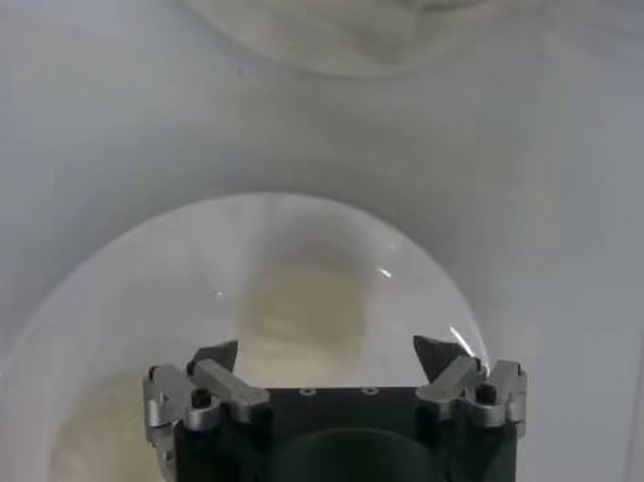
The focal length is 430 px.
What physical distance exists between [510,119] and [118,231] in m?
0.284

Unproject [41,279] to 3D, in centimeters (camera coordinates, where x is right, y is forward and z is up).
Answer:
(-15.6, 23.4, -2.1)

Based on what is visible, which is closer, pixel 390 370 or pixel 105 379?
pixel 105 379

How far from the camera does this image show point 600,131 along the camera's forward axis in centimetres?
35.4

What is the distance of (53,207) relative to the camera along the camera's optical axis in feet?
0.772

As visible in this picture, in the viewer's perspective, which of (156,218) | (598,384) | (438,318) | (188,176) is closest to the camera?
(156,218)

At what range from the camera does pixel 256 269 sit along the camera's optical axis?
261mm

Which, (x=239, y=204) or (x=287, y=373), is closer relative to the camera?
(x=239, y=204)

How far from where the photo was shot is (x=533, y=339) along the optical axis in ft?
1.104

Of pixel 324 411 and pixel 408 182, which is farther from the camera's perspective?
pixel 408 182

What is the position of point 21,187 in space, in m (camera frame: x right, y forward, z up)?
(-0.165, 0.231, 0.029)

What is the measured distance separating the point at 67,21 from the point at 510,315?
34.9cm

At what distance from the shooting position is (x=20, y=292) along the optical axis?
0.230 m

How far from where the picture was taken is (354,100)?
29.0 cm

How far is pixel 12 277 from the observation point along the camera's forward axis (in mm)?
229

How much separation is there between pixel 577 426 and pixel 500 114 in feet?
0.845

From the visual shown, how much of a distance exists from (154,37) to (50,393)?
20.7cm

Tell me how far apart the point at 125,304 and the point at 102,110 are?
0.364 feet

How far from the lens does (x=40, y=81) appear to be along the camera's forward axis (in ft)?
0.764

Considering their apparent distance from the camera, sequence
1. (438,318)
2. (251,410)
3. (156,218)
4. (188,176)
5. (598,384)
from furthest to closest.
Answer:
(598,384)
(438,318)
(188,176)
(156,218)
(251,410)

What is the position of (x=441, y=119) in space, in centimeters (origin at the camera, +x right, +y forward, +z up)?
(8.4, 31.0, 8.6)

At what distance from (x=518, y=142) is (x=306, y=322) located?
210mm

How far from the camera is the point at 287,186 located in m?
0.277
